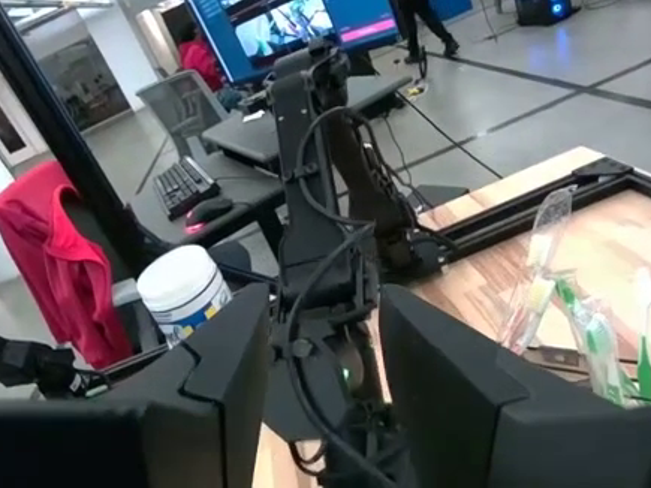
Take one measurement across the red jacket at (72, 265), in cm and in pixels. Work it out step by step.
Physical size ≈ 24.2 cm
Endpoints: (29, 288), (102, 251)
Apparent size = √((102 − 29)² + (288 − 251)²) = 82 px
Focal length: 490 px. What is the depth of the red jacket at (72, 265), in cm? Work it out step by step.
Depth = focal length × physical size ÷ apparent size = 490 × 24.2 ÷ 82 = 144.6 cm
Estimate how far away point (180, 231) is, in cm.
115.9
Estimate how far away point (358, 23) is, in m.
1.072
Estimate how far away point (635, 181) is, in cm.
72.4
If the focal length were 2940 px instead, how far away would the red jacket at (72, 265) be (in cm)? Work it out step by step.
Depth = focal length × physical size ÷ apparent size = 2940 × 24.2 ÷ 82 = 867.7 cm
